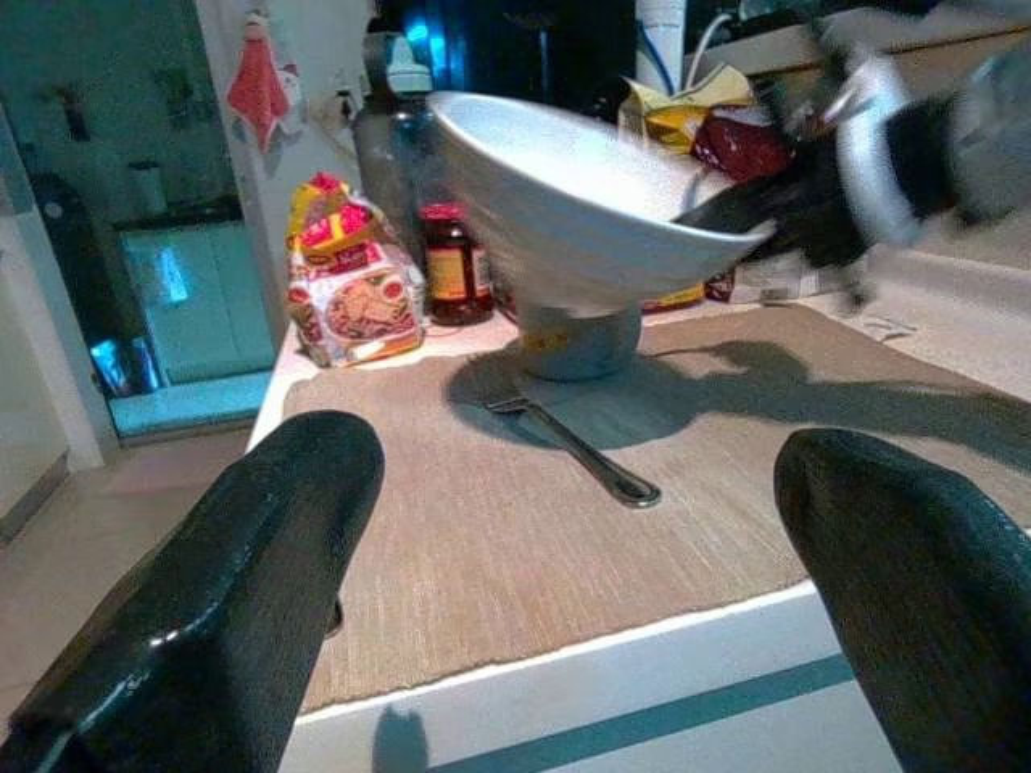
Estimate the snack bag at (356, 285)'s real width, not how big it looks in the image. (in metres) about 0.097 metres
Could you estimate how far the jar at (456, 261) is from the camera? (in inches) about 22.6 inches
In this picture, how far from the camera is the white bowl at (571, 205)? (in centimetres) about 25.9 centimetres
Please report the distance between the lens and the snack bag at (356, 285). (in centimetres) about 50.7 centimetres
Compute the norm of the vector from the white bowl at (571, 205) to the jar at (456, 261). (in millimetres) about 326 millimetres
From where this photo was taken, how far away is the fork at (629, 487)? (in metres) about 0.304 metres
